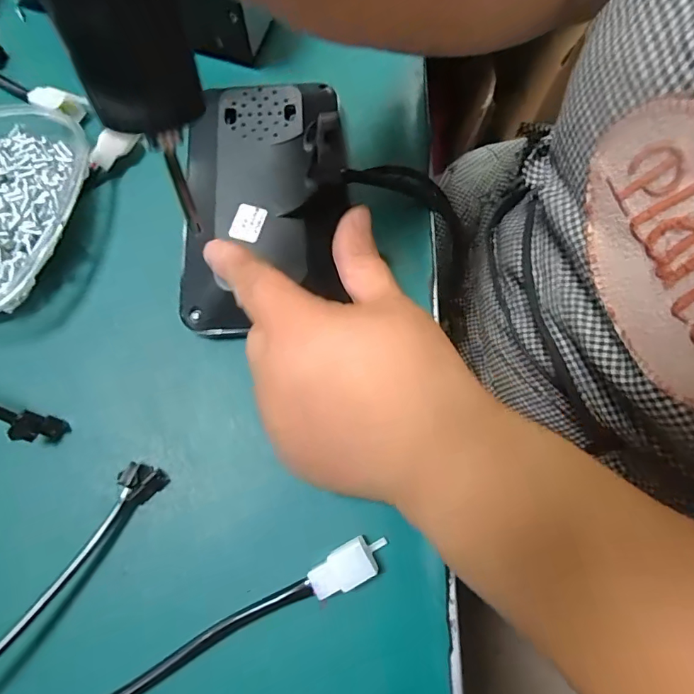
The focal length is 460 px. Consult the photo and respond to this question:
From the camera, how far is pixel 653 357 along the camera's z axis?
0.203 meters

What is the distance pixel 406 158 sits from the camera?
0.317 meters

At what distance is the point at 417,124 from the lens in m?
0.307

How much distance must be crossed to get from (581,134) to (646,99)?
1.76 inches

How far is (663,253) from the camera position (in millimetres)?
190

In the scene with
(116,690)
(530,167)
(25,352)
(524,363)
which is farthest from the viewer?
(524,363)

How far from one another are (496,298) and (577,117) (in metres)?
0.138

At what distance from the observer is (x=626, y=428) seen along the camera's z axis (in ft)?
0.833

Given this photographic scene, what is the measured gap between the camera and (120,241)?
27.1 centimetres

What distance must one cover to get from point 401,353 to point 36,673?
21.9 cm

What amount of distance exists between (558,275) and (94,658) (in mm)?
310

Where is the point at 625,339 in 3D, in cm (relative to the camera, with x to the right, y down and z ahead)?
(13.3, -0.4, 21.8)

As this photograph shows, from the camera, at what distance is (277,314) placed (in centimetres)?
18.6

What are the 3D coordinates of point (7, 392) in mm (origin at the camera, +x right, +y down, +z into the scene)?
(-178, 24, 240)

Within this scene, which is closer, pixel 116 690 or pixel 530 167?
pixel 116 690

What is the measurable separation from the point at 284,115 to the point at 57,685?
303 millimetres

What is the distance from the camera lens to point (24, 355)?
0.246 metres

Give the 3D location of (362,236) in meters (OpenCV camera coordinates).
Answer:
(0.007, -0.052, 0.215)

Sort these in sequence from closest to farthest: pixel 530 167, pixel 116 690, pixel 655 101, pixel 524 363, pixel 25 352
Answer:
pixel 655 101 < pixel 116 690 < pixel 25 352 < pixel 530 167 < pixel 524 363

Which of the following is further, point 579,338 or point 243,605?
point 579,338

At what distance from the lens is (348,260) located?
0.693ft

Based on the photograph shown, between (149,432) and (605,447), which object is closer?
(149,432)

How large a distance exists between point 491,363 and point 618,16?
22.7 centimetres
